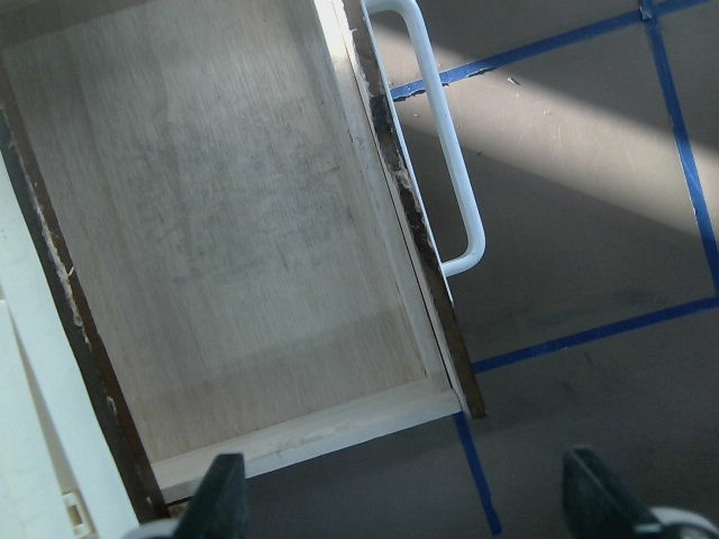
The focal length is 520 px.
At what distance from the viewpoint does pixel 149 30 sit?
0.32 metres

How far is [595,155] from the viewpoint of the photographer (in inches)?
16.55

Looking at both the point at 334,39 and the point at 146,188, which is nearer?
the point at 334,39

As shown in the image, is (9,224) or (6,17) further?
(6,17)

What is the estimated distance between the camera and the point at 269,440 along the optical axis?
0.32 metres

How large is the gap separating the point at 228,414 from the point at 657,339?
346 mm

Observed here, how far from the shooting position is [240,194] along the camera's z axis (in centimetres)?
32.8

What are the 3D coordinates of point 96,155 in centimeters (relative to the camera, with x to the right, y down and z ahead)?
(-16.5, -7.3, 32.5)

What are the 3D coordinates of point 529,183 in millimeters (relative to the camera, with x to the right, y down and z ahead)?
(138, -72, 427)

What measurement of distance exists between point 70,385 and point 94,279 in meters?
0.11

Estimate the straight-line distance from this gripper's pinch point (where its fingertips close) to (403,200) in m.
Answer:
0.14

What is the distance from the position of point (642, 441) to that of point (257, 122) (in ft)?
1.32

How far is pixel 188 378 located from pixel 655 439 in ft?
1.25

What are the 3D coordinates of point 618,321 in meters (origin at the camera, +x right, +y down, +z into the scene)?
(0.213, 0.042, 0.432)

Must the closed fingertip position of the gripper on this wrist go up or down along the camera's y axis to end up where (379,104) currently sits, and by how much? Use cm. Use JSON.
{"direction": "up", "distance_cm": 14.4}

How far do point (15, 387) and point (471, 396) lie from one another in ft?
0.69

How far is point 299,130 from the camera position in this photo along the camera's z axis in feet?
1.07

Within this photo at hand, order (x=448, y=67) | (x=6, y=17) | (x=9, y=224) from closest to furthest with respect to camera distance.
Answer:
(x=9, y=224)
(x=6, y=17)
(x=448, y=67)

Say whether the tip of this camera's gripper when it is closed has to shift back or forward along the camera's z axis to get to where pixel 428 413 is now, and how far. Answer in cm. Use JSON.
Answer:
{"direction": "forward", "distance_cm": 13.5}

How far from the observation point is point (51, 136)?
12.77 inches

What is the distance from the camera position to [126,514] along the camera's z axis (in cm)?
25.1

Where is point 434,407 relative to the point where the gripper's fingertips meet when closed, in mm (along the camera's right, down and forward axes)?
(29, 19, 135)

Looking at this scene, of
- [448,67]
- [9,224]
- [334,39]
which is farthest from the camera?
[448,67]

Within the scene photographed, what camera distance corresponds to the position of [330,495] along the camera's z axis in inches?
18.48

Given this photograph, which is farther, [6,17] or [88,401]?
[6,17]

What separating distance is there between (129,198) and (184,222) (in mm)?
37

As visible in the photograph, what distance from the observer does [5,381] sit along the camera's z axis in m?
0.21
